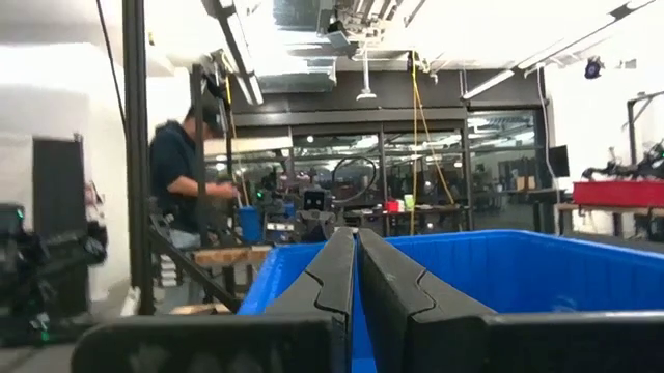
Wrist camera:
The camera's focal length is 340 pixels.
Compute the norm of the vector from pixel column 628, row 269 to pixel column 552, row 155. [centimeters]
387.3 centimeters
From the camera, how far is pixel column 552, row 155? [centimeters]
363.7 centimeters
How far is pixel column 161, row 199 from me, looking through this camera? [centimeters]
196.0 centimeters
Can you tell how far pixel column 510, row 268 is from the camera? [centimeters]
59.3 centimeters
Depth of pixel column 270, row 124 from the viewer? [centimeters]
556.3 centimeters
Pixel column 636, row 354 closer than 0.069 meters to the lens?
yes
